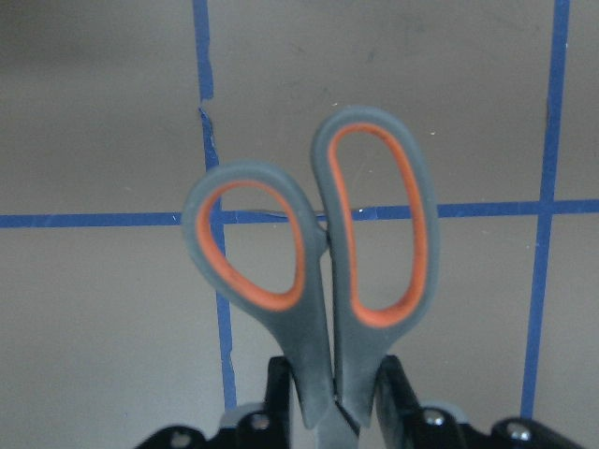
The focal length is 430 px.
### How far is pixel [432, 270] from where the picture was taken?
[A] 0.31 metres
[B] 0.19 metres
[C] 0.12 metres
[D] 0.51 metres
A

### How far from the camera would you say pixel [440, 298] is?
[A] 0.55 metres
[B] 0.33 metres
B

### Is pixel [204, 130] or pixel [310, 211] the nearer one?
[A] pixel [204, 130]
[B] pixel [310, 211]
B

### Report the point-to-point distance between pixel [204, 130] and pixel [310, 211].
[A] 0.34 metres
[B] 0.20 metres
B

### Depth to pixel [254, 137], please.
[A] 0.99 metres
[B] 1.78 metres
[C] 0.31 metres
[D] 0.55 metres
C

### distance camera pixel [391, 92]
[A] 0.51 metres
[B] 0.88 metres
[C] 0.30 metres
C

